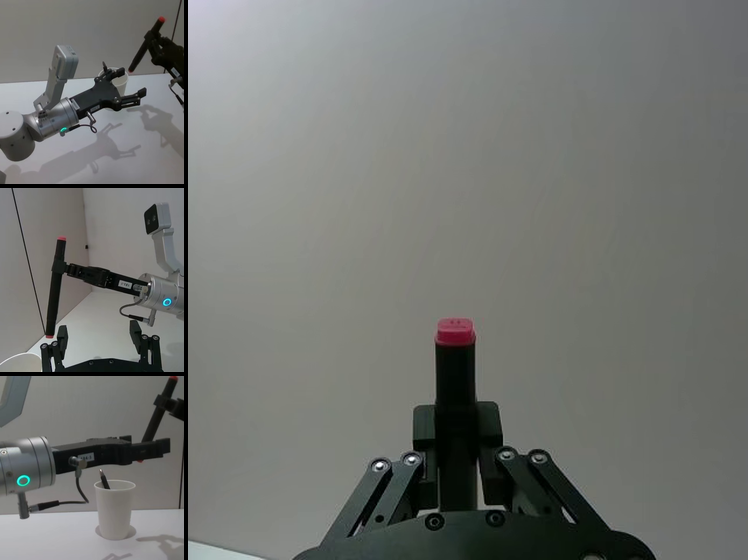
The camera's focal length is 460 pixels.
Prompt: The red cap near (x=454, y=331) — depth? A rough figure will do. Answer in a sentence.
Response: The camera depth at the red cap near (x=454, y=331) is 6 in.

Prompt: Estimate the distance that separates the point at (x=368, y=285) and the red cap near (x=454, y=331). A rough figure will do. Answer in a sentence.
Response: Going straight from the point at (x=368, y=285) to the red cap near (x=454, y=331) covers 13 in.

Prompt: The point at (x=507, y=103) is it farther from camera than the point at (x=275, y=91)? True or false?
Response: False.

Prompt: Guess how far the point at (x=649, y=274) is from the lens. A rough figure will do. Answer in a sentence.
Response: The point at (x=649, y=274) lies at roughly 13 in from the camera.

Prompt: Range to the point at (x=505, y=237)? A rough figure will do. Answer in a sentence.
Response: The point at (x=505, y=237) sits 15 in from the camera.

